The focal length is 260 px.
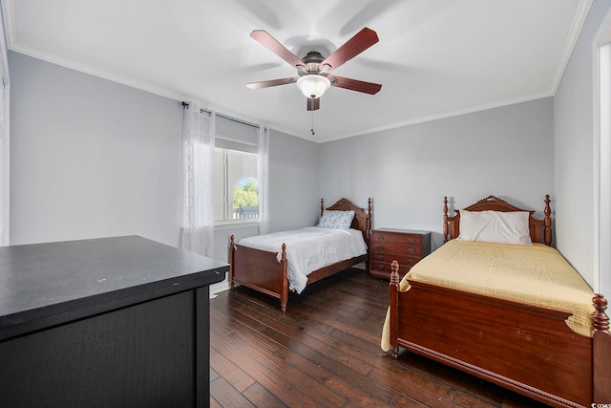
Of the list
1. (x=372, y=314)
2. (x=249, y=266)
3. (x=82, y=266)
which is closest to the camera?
(x=82, y=266)

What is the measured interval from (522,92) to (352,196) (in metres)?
2.57

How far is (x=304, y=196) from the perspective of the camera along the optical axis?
4.75 m

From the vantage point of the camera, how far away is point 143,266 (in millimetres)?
708

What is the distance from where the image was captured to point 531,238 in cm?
298

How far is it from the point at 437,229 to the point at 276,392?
3.01 metres

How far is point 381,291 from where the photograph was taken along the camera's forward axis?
3279mm

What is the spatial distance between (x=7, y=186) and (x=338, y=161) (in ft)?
13.4

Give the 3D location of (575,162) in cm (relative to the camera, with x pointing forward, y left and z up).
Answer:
(201, -209, 32)

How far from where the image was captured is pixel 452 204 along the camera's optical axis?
3559 millimetres

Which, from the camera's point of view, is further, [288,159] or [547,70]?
[288,159]

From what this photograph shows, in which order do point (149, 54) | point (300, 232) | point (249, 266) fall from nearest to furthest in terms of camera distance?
1. point (149, 54)
2. point (249, 266)
3. point (300, 232)

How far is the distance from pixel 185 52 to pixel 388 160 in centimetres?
313

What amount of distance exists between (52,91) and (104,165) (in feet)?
2.28

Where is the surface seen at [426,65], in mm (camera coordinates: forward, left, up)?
(2295, -1070, 1227)

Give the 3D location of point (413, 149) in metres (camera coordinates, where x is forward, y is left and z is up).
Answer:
(3.90, -1.63, 0.82)

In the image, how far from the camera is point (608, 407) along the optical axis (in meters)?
1.23

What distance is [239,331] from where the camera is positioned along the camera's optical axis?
2312 millimetres

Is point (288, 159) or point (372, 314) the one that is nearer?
point (372, 314)

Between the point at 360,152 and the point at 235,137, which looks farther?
the point at 360,152

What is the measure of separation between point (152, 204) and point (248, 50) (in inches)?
73.4

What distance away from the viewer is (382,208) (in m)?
4.23

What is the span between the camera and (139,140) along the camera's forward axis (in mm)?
2713
